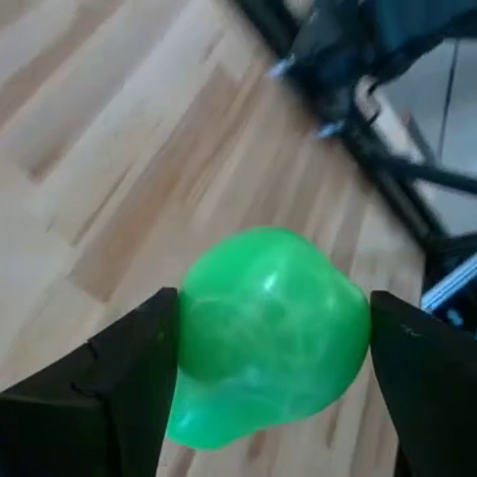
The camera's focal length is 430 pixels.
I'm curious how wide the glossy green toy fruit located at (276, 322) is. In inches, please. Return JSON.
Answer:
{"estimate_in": 1.7}
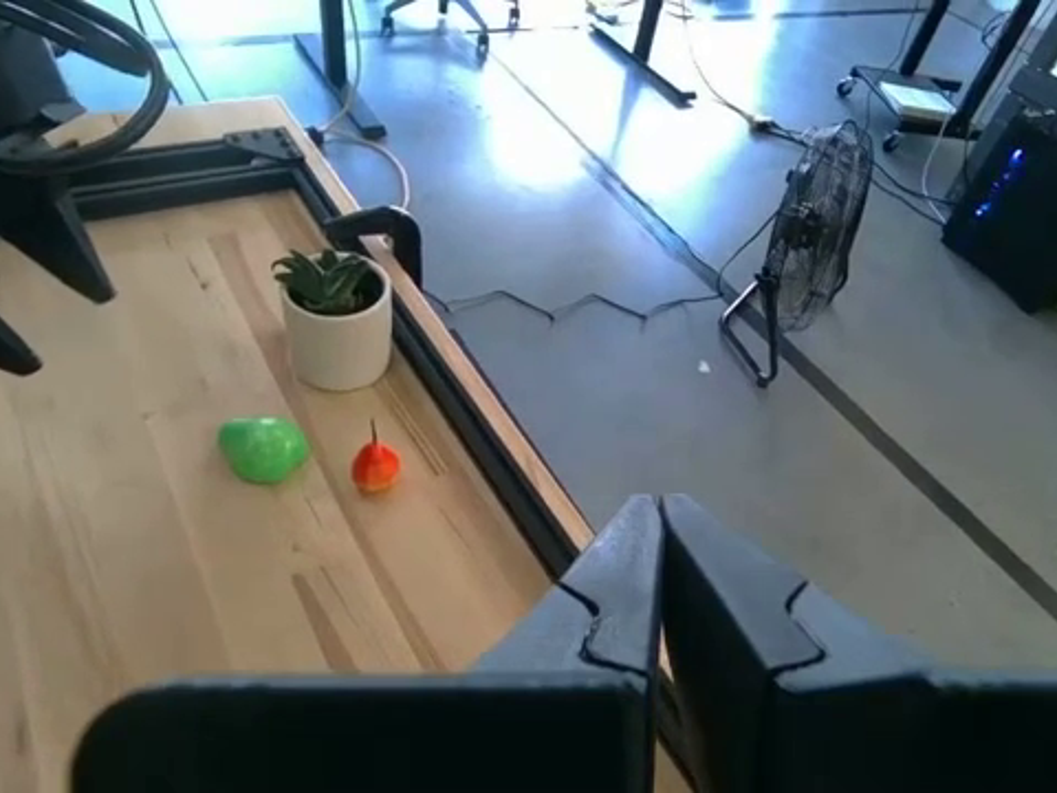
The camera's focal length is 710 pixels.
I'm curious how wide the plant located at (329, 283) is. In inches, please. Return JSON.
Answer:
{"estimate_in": 2.6}
